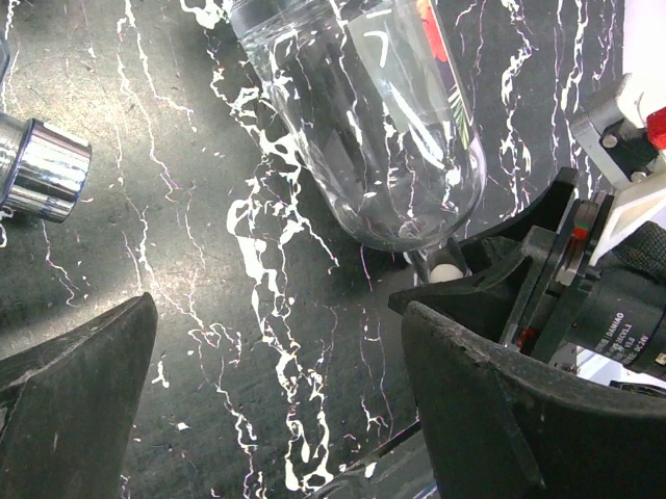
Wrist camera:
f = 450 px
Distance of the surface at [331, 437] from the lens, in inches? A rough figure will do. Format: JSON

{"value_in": 13}

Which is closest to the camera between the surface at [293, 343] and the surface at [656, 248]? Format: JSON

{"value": "surface at [656, 248]"}

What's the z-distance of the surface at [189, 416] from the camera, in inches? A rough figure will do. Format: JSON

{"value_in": 10}

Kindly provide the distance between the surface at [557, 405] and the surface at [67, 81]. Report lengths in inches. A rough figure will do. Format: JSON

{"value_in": 9}

